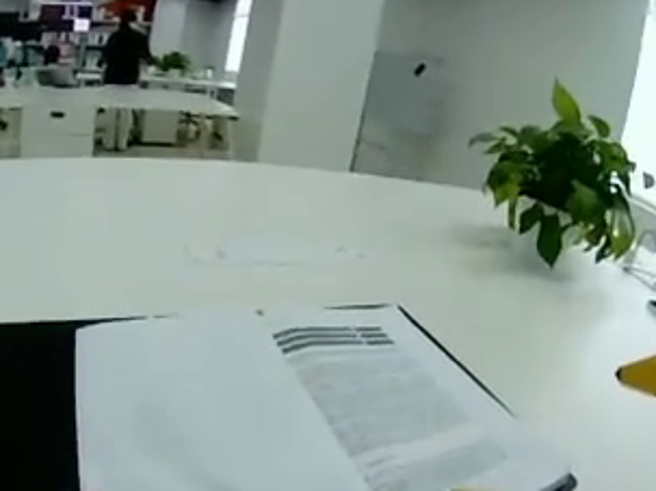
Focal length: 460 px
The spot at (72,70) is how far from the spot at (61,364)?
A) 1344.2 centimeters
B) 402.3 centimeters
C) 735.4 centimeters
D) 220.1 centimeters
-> B) 402.3 centimeters
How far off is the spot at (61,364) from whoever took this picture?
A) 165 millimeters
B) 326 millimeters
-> B) 326 millimeters
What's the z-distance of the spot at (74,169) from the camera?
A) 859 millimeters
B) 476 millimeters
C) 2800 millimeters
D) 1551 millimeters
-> A) 859 millimeters
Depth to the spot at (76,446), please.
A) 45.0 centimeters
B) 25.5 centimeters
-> B) 25.5 centimeters
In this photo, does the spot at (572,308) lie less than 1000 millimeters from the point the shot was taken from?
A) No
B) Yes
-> B) Yes
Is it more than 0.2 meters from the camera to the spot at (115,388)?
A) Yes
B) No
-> A) Yes
